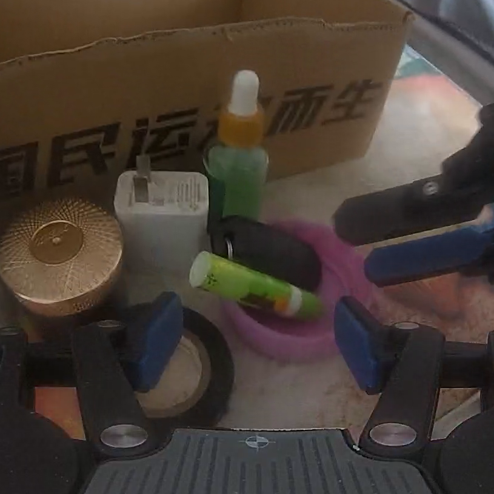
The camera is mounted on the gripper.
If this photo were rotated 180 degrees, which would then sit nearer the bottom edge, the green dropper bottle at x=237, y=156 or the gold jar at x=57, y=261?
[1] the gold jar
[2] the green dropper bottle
[2] the green dropper bottle
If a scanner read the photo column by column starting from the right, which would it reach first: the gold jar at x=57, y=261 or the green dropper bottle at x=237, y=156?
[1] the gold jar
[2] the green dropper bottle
[2] the green dropper bottle
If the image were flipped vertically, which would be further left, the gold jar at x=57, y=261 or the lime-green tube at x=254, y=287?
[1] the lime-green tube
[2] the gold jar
[2] the gold jar
